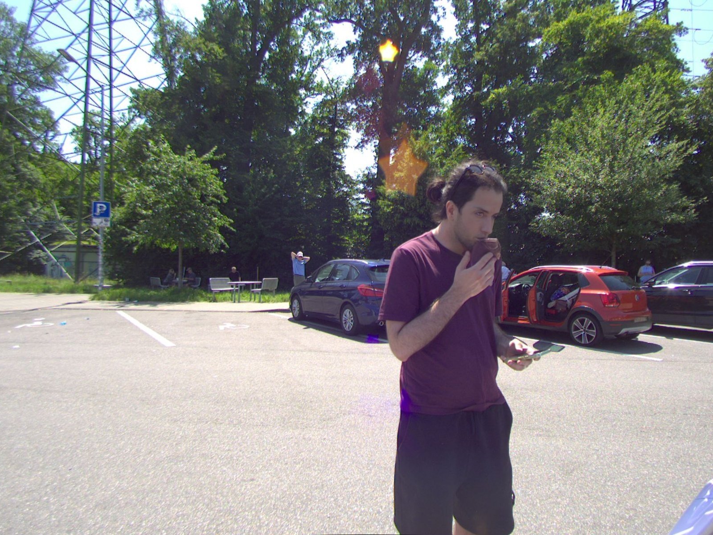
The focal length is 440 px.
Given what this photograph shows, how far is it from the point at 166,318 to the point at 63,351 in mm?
4468

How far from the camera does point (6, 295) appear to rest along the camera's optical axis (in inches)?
717

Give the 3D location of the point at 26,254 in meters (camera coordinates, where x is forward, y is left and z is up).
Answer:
(45.89, 33.47, 1.26)

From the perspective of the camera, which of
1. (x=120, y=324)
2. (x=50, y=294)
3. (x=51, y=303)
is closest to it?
(x=120, y=324)

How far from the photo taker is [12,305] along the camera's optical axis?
48.8 feet

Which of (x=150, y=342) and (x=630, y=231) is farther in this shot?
(x=630, y=231)

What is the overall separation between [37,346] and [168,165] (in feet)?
37.3

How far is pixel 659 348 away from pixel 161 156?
699 inches

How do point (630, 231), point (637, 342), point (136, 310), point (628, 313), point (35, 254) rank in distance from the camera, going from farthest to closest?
point (35, 254) → point (630, 231) → point (136, 310) → point (637, 342) → point (628, 313)

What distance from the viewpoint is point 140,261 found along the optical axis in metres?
31.1

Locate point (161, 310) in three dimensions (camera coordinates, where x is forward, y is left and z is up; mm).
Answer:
(13746, 5978, -1261)

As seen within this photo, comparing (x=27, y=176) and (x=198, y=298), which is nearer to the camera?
(x=198, y=298)

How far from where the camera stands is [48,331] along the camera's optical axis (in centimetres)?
950

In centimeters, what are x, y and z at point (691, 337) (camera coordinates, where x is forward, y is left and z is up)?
(895, -692, -139)

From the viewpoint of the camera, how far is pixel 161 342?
27.0ft

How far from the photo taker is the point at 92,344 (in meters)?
8.00

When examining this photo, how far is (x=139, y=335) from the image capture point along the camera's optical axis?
29.7 feet

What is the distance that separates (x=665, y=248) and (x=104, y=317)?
22.3 m

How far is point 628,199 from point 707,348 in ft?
31.7

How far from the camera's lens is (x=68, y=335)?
9.13m

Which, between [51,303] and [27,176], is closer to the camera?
[51,303]

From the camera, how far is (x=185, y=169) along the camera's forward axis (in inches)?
699

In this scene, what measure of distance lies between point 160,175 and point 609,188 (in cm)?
1788
